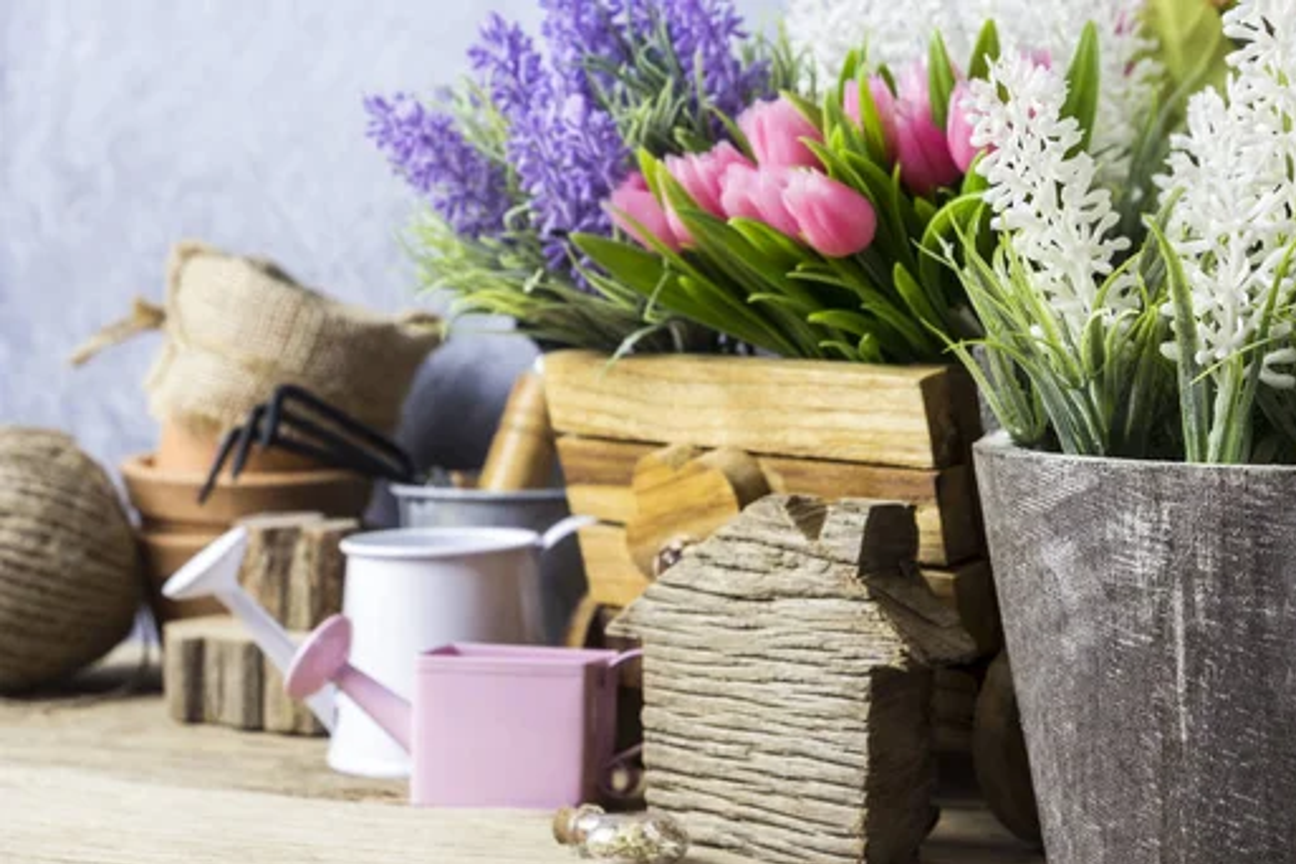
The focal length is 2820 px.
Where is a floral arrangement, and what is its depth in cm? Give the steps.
Position in the image: (807, 221)
Opposite edges: (615, 276), (973, 155)
Span in the image = √((973 - 615)² + (276 - 155)²) = 378 px
Physical span ≈ 12.9 cm
Distance from the camera = focal length · physical span / span in the image = 2820 · 12.9 / 378 = 96.2 cm
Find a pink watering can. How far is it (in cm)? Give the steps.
Position in the image: (486, 718)
Opposite edges: (289, 675), (612, 744)
Span in the image = √((612 - 289)² + (744 - 675)²) = 330 px
Physical span ≈ 11.6 cm
Distance from the camera = focal length · physical span / span in the image = 2820 · 11.6 / 330 = 99.1 cm
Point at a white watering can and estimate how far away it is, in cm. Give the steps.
Position in the image: (397, 612)
Opposite edges: (170, 597), (589, 521)
Span in the image = √((589 - 170)² + (597 - 521)²) = 426 px
Physical span ≈ 16.0 cm
Distance from the camera = focal length · physical span / span in the image = 2820 · 16.0 / 426 = 105.9 cm
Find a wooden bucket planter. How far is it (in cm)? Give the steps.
Position in the image: (766, 453)
Opposite edges: (559, 438), (968, 478)
Span in the image = √((968 - 559)² + (478 - 438)²) = 411 px
Physical span ≈ 14.6 cm
Distance from the camera = focal length · physical span / span in the image = 2820 · 14.6 / 411 = 100.2 cm
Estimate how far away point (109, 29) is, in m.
1.392
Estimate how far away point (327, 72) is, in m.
1.331
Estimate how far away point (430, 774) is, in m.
0.993
